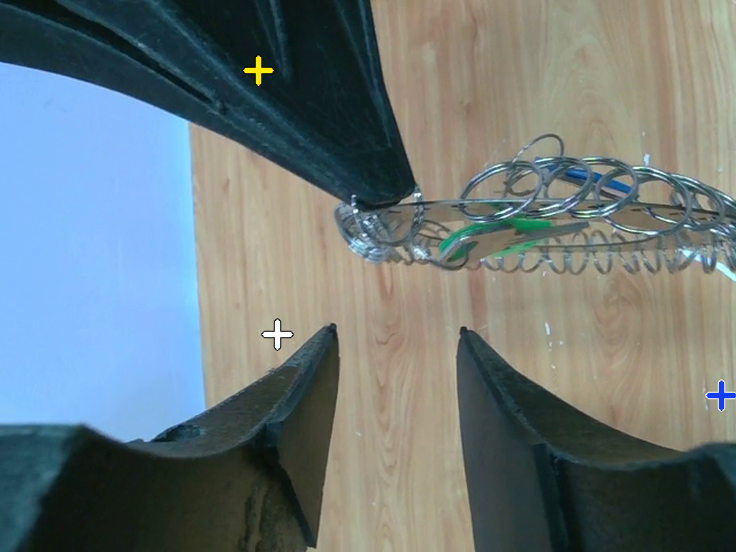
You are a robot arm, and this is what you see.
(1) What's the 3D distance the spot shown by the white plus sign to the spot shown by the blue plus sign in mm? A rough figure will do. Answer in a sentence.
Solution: The vector from the spot shown by the white plus sign to the spot shown by the blue plus sign has a length of 421 mm.
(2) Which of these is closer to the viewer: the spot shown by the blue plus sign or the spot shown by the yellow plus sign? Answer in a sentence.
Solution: Comparing how far the spot shown by the blue plus sign and the spot shown by the yellow plus sign are from the camera, the nearer is the spot shown by the yellow plus sign.
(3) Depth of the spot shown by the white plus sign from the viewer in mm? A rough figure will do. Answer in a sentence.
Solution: Along the camera's viewing axis, the spot shown by the white plus sign is 561 mm out.
